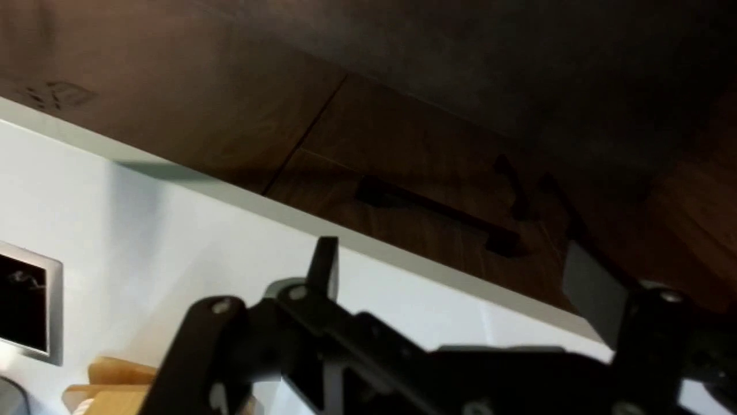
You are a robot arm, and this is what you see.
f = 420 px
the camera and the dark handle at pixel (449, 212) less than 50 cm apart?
no
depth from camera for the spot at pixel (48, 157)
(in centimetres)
41.0 cm
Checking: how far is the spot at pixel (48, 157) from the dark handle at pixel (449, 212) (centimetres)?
46.7 cm
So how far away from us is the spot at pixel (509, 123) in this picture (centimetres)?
127.2 cm
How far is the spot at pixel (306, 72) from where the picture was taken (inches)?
38.2 in
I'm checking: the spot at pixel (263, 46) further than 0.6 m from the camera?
yes
